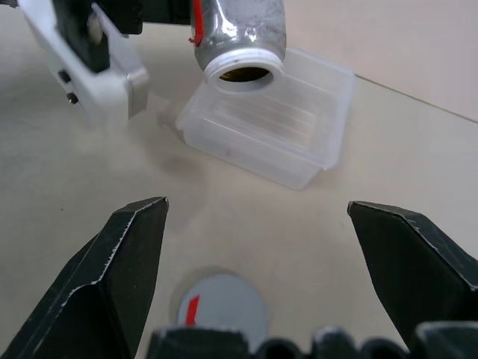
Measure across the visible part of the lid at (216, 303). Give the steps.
Actual size ≈ 5.0 cm
Endpoints: (186, 292), (267, 322)
Size in the image = √((267 - 186)² + (322 - 292)²) = 86 px
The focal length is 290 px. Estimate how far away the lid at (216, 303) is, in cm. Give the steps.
Depth = focal length · actual size / size in the image = 290 · 5.0 / 86 = 16.9 cm
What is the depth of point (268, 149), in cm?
21.4
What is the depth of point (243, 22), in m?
0.138
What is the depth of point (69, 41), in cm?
11.4
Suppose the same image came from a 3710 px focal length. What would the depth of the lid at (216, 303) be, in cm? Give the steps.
Depth = focal length · actual size / size in the image = 3710 · 5.0 / 86 = 215.7 cm
